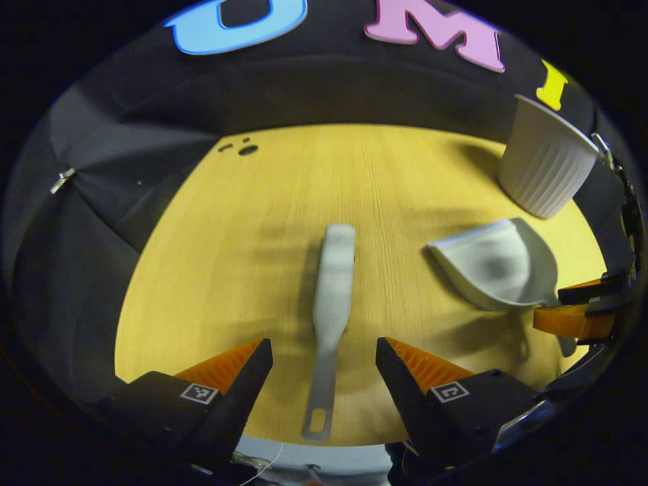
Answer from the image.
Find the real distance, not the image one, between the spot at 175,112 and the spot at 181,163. Around 194 millimetres.
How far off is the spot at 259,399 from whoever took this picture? Depth: 175 millimetres.
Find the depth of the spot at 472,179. Approximately 371 millimetres.
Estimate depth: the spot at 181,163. 516 millimetres or so.
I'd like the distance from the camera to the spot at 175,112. The depth is 368 millimetres.
